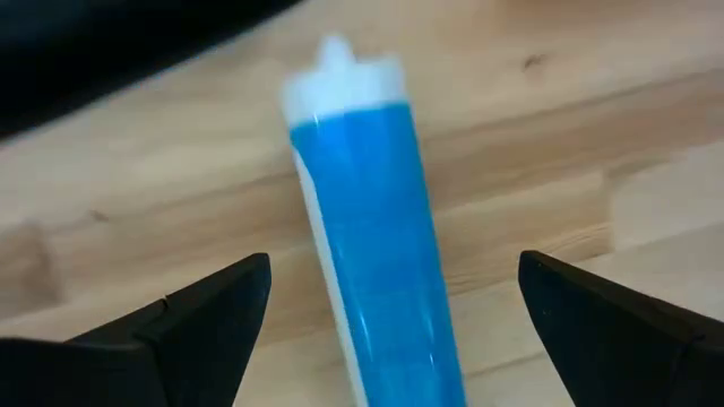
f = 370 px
Based on this photo, what's the distance between the surface at (41,148) and the surface at (586,344)? Tell me briefly.
Answer:
I'd say 216 millimeters.
Let me know the depth of the surface at (586,344). Tell me briefly.
Answer:
The camera is 79 millimeters from the surface at (586,344).
What's the distance to the surface at (41,148) from the camera position? Tell me briefly.
Answer:
Around 161 millimeters.
How much distance lies between the surface at (634,89) and the surface at (101,221), point to point? Tell me briefly.
Answer:
I get 273 millimeters.
